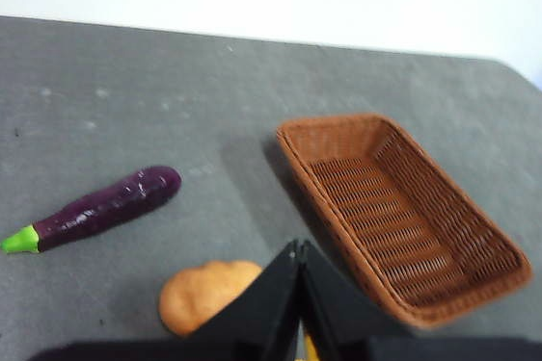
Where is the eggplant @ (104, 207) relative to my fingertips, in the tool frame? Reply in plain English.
Go 18.3 centimetres to the left, 10.9 centimetres down and 25.8 centimetres forward.
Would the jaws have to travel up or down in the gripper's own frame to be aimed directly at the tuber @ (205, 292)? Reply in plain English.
In the gripper frame, pointing straight at the tuber @ (205, 292) requires the gripper to move down.
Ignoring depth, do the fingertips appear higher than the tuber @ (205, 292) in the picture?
Yes.
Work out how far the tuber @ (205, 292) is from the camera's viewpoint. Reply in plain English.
The depth is 34.9 centimetres.
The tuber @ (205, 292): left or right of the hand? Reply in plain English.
left
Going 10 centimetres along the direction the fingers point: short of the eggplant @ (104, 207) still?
Yes.
